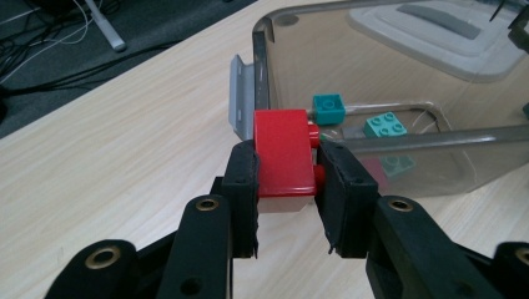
measured depth of the teal brick at (327, 102)	32 cm
breadth of the teal brick at (327, 102)	4 cm
